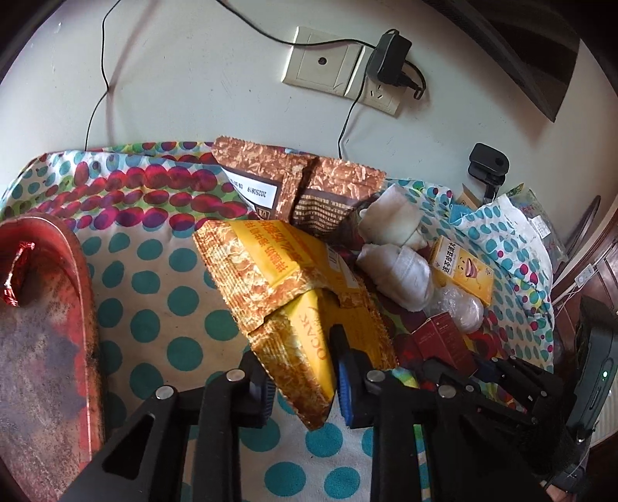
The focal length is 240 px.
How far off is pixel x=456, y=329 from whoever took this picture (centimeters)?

16.6

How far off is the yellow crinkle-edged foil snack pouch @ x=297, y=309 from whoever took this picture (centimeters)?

9.3

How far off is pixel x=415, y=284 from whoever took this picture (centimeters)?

17.9

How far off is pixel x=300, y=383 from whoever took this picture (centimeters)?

8.4

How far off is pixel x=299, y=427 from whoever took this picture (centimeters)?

12.2

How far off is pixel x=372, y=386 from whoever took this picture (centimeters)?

7.2

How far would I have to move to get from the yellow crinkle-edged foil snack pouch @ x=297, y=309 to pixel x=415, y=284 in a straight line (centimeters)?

12.7

